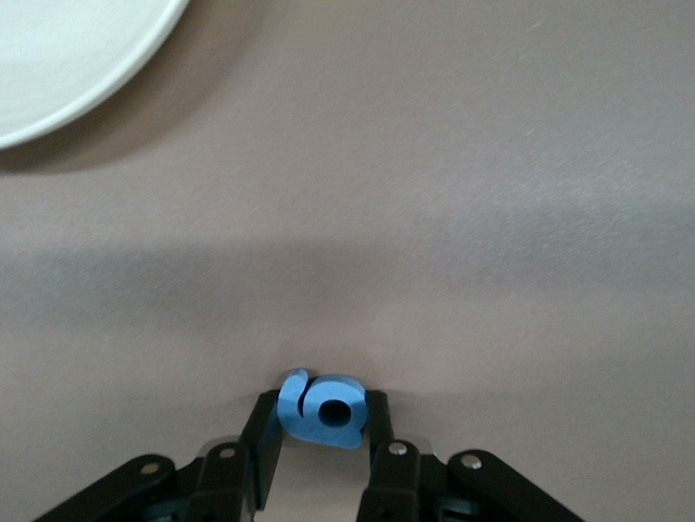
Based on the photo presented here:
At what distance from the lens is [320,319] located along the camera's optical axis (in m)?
0.15

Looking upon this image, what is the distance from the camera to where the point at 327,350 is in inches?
6.13

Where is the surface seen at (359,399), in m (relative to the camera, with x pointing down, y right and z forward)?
(0.048, 0.003, 0.146)

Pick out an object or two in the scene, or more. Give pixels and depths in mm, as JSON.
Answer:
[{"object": "blue letter", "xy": [325, 409], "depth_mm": 152}]

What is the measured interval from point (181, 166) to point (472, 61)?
112 mm

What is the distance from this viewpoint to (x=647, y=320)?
0.504 feet

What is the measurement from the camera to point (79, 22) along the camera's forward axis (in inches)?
5.73

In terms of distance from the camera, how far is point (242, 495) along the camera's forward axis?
3.65 inches

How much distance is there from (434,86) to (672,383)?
14.0 centimetres

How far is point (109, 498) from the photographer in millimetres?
97

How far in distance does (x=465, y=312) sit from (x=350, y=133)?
0.255ft

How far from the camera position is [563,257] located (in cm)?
15.3

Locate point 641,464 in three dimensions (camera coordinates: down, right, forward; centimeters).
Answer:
(7.6, 10.9, 15.6)

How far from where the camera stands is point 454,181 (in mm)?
152

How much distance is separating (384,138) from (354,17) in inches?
1.76
